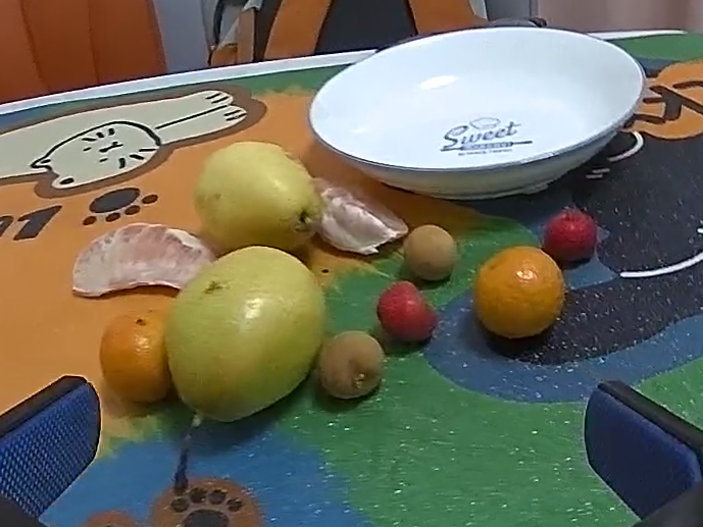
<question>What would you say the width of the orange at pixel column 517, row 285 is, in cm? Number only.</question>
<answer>3.8</answer>
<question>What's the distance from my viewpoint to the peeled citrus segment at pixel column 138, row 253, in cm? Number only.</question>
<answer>40.9</answer>
